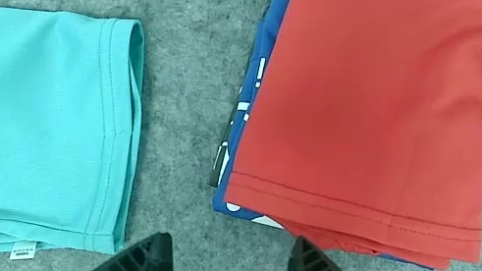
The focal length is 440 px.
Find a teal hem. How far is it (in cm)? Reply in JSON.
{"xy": [119, 135], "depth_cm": 27.7}
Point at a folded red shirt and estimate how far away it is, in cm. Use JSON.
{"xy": [379, 86], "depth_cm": 25.0}
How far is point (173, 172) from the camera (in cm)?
28.6
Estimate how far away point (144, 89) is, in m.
0.284
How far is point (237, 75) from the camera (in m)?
0.289
